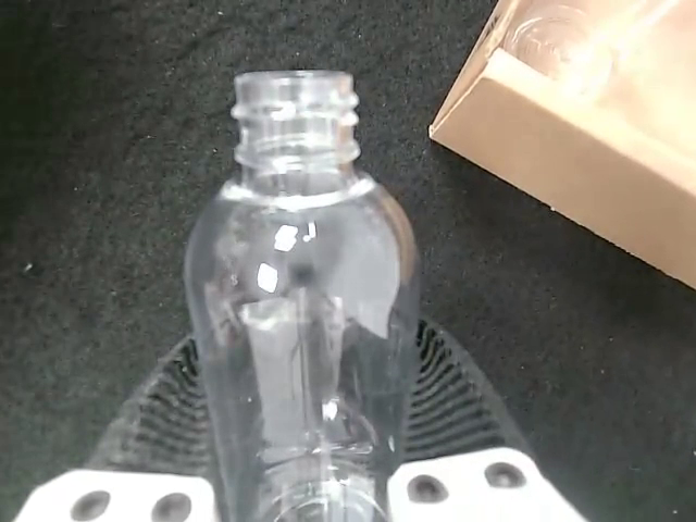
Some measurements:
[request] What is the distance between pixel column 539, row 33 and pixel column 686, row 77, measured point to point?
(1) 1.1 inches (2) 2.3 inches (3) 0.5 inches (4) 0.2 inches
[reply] (2)
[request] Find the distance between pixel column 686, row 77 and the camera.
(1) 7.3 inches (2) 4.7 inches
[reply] (1)
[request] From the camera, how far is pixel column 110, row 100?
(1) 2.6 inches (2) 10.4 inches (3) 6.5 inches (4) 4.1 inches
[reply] (3)
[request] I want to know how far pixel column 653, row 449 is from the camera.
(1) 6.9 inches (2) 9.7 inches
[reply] (1)
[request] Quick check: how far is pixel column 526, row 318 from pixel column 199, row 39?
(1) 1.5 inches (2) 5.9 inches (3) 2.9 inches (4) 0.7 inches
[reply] (2)
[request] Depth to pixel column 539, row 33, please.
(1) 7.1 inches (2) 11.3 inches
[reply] (1)
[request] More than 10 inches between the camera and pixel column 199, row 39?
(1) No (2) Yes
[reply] (1)
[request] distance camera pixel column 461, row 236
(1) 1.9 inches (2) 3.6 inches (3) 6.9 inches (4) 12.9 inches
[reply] (3)
